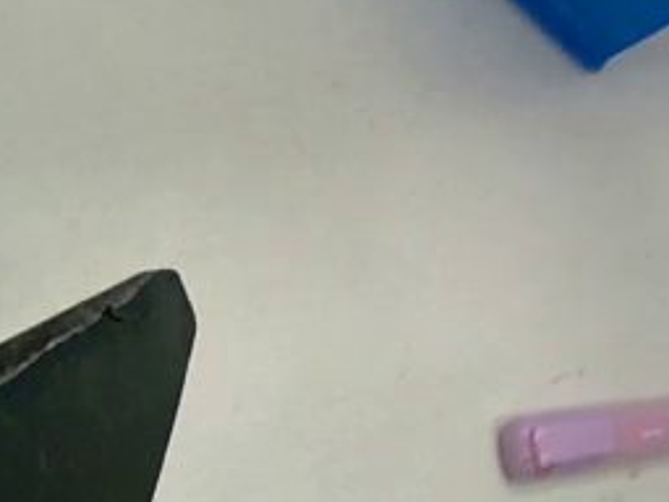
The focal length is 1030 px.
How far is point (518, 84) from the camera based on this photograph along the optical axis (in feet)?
1.483

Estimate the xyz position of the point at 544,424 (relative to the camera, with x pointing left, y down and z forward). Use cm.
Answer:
(-8.2, 6.7, 39.6)

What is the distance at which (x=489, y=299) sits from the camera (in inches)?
16.23

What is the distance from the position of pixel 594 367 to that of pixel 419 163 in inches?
4.52

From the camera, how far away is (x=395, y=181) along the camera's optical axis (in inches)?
16.01

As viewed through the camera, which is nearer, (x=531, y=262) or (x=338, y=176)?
(x=338, y=176)

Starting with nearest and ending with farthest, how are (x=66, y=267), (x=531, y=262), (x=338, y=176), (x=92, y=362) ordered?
(x=92, y=362), (x=66, y=267), (x=338, y=176), (x=531, y=262)

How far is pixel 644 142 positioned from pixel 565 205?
0.222 feet

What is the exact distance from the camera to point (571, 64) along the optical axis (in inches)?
18.59

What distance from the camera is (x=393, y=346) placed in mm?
385

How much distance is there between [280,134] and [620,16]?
0.544 ft

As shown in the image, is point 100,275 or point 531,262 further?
point 531,262

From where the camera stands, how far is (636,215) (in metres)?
0.465

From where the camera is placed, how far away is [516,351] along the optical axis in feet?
1.351

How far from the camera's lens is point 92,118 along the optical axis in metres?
0.355

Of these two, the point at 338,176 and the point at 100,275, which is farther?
the point at 338,176

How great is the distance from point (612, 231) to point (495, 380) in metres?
0.102

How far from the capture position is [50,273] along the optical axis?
1.100 ft

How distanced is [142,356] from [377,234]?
259 millimetres

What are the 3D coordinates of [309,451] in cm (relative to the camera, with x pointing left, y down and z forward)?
(0.7, 6.8, 35.9)

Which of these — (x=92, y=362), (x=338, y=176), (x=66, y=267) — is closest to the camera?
(x=92, y=362)

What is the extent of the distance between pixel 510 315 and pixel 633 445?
7.4cm

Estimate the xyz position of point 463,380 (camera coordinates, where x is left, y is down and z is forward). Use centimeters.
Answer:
(-5.0, 5.0, 39.6)
